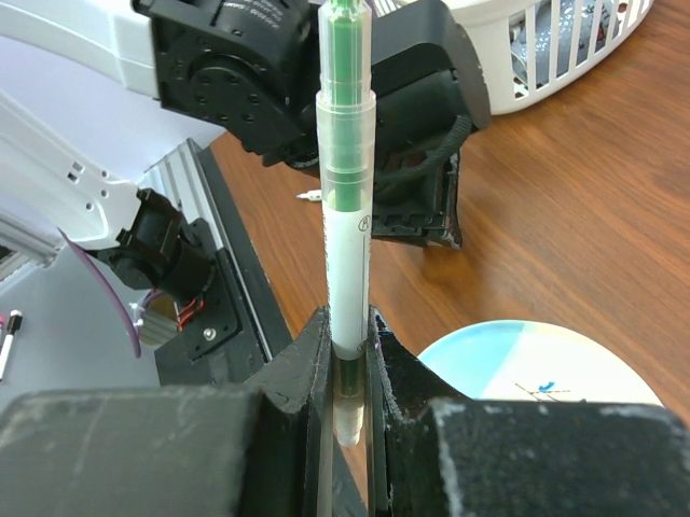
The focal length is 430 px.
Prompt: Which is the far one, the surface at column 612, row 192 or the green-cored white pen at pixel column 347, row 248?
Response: The surface at column 612, row 192

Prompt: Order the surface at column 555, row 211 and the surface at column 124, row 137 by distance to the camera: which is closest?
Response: The surface at column 555, row 211

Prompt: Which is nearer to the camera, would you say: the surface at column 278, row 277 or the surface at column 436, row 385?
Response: The surface at column 436, row 385

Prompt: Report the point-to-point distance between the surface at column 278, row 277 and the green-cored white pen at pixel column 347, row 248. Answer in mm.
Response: 403 millimetres

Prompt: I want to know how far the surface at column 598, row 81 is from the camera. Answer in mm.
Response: 434 millimetres

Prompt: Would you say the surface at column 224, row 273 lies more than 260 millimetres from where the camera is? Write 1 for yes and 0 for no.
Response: 1

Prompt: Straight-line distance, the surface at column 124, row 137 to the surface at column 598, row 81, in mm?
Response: 648 millimetres

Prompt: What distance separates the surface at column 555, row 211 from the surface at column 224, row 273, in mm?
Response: 370 millimetres

